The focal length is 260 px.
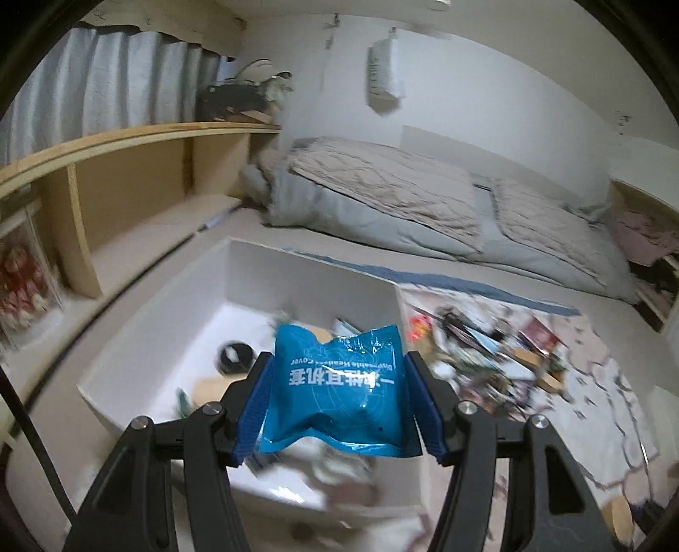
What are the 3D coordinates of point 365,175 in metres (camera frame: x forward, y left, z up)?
(0.780, -0.092, 0.373)

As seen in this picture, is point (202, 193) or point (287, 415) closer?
point (287, 415)

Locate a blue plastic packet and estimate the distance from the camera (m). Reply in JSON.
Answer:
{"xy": [335, 387], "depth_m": 0.098}

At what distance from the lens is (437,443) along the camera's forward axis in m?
0.06

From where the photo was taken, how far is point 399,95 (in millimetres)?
834

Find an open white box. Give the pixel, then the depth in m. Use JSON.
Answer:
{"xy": [238, 272], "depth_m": 0.390}

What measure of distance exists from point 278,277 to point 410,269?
1.385 feet

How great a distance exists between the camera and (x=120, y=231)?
558 millimetres

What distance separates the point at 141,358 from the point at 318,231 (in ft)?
2.18

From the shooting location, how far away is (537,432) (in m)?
0.05

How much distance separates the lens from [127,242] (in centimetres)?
51.1

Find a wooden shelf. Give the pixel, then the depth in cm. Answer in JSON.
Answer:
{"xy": [127, 187], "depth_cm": 54.2}

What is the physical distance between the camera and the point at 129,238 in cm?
52.8

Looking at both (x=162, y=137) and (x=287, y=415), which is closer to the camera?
(x=287, y=415)

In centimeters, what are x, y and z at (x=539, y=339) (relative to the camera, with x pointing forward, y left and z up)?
(39.9, -40.3, -9.7)

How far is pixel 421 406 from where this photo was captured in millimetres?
85

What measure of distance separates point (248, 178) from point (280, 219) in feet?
0.73

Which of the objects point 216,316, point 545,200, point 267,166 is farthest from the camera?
point 545,200

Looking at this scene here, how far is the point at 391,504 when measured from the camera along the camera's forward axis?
0.512ft

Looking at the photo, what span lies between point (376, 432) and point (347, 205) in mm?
740
